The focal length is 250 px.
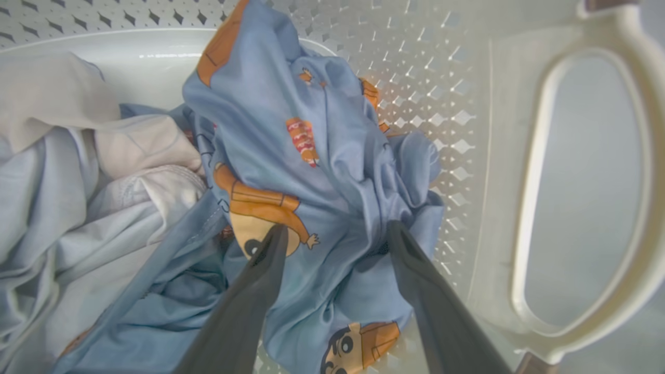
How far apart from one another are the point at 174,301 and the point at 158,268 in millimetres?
19

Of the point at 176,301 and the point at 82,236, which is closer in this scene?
the point at 82,236

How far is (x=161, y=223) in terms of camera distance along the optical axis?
0.385 ft

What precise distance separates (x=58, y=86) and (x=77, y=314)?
0.318 feet

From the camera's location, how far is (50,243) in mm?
92

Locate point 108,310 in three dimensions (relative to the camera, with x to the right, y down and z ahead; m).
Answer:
(-0.098, 0.050, 0.107)

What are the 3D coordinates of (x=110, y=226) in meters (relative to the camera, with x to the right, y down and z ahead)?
(-0.091, 0.012, 0.101)

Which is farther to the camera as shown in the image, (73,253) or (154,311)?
(154,311)

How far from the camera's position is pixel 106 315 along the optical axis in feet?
0.349

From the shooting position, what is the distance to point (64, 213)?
99mm

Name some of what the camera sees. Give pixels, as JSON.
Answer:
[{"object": "blue clothes", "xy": [311, 171]}, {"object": "basket", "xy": [467, 104]}]

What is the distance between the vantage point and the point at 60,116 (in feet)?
0.339

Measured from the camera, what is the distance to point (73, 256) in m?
0.094

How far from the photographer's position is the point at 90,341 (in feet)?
0.340

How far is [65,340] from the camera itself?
0.323 feet

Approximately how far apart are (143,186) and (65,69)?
60 mm

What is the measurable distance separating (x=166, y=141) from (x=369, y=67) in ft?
0.495
